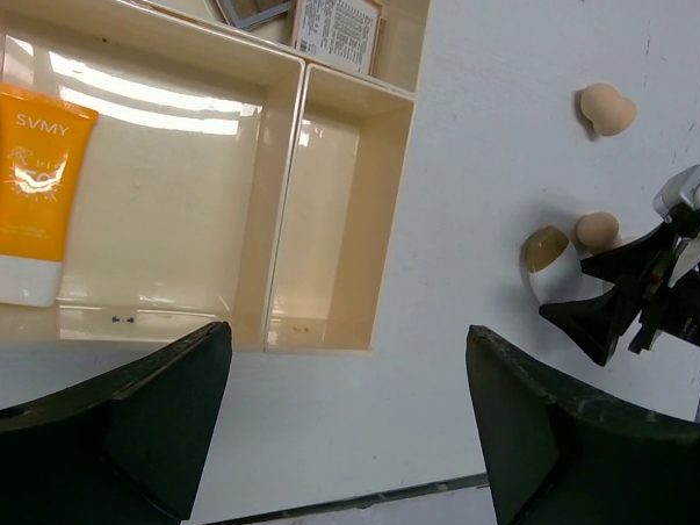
Do we move right or left to line up with the orange tube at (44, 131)?
=> left
How much more forward travel do the fingers need to be level with the orange tube (centimetres)? Leave out the unit.
=> 13.6
